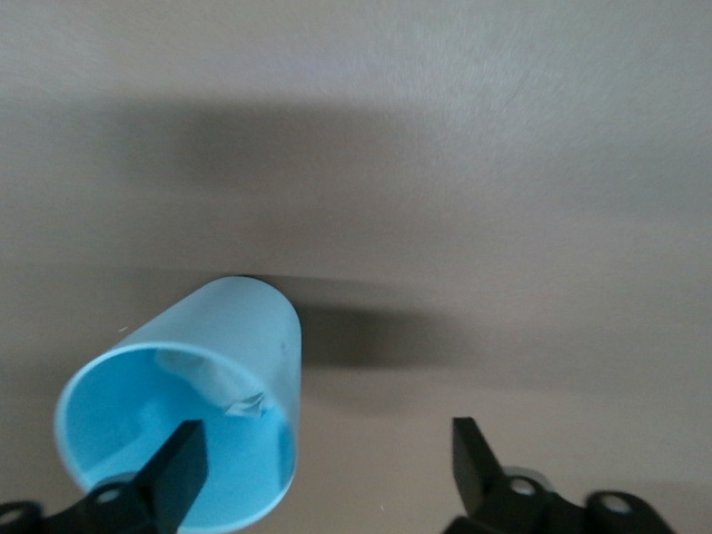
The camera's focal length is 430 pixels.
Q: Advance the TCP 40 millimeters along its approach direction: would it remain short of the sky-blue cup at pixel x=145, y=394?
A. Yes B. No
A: B
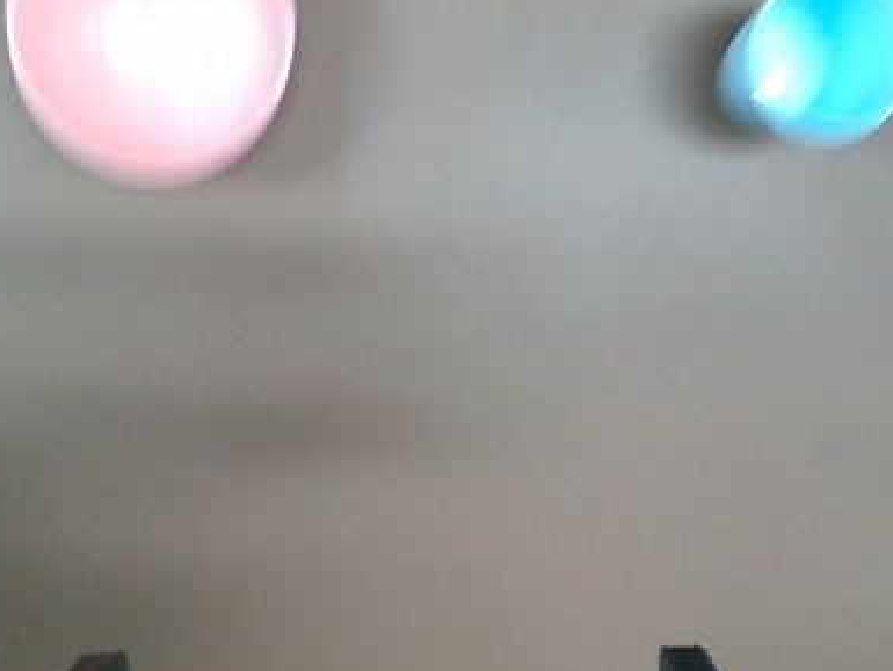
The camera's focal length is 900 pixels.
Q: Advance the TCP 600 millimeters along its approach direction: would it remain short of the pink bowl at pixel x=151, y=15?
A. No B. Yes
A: A
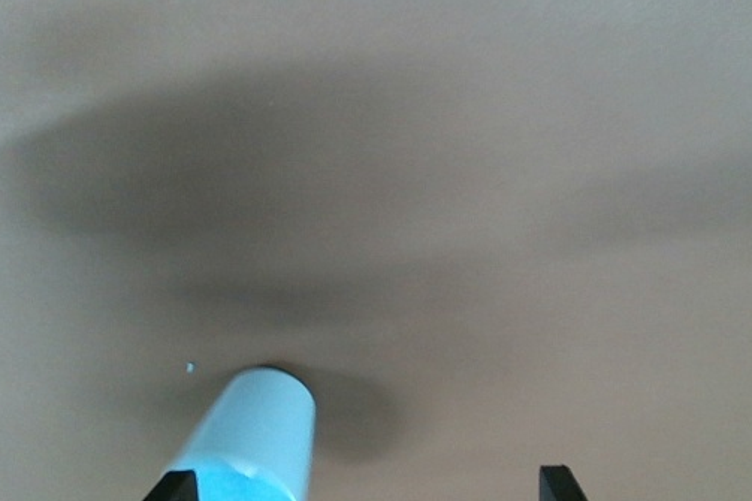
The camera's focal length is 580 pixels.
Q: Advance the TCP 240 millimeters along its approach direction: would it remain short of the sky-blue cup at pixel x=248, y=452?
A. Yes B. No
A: B
